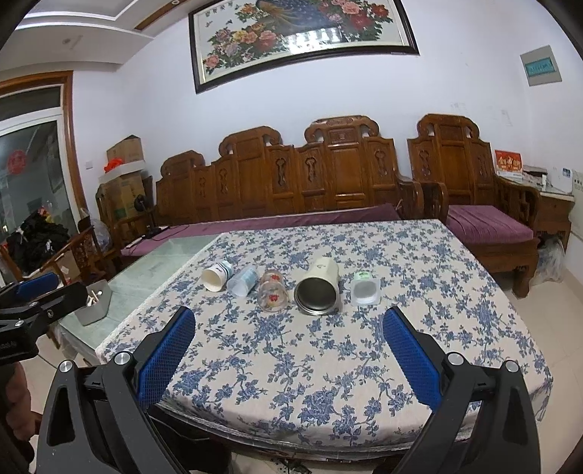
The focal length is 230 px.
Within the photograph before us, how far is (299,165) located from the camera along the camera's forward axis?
1.599 m

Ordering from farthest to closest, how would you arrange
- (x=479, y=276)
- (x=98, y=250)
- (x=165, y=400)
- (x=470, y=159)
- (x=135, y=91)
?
1. (x=135, y=91)
2. (x=470, y=159)
3. (x=98, y=250)
4. (x=479, y=276)
5. (x=165, y=400)

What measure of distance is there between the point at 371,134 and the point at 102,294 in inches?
67.46

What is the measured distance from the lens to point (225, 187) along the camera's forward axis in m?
1.781

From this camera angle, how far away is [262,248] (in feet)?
2.762

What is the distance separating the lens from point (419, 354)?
0.074 m

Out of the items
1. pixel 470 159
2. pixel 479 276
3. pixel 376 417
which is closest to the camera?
pixel 376 417

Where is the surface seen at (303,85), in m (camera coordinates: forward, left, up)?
(1.431, -0.093, 1.104)

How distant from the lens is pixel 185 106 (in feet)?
5.531

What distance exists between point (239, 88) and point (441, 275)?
1818 millimetres

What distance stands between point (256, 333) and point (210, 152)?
173.8 cm

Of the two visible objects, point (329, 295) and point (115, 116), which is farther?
point (115, 116)

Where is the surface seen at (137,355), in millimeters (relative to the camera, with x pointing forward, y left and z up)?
(69, 62, -47)

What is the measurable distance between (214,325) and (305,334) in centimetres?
20.8

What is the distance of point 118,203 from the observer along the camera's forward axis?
1.684 m

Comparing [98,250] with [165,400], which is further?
[98,250]

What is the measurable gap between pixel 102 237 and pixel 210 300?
1.711 metres

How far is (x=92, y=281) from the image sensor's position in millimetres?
1028

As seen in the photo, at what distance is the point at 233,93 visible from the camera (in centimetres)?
156.2

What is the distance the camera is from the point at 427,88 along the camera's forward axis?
3.943 feet

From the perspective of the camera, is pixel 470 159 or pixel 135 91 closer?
pixel 470 159

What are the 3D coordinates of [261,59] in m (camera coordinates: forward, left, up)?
(1.401, 0.224, 1.372)

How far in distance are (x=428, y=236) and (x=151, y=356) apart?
0.839 meters
